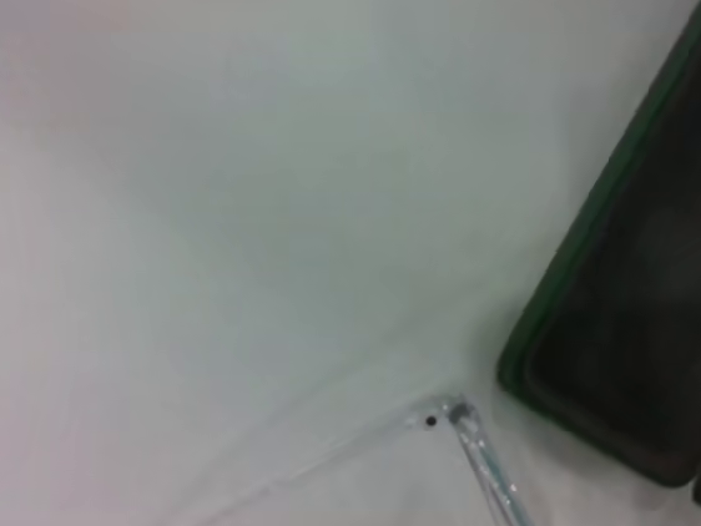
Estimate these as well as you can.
Q: Report the depth value at the case at (644, 314). No need to be exact.
A: Looking through the camera, the case at (644, 314) is about 8 inches away.
Q: Is distance camera to pixel (392, 478) smaller than 4 inches? (yes/no)
A: No.
Q: depth of pixel (634, 357)
No need to be exact.
A: The range from the camera to pixel (634, 357) is 8 inches.
Q: Measure how far pixel (392, 13) and the case at (644, 314) are from each other. No need to be exact.
A: Taking depth into account, pixel (392, 13) and the case at (644, 314) are 4 inches apart.
Q: depth of pixel (348, 29)
No need to be exact.
A: Pixel (348, 29) is at a depth of 8 inches.
Q: Can you measure pixel (392, 478) to pixel (665, 101)? No need to be exact.
A: The segment joining pixel (392, 478) and pixel (665, 101) has a length of 5 inches.
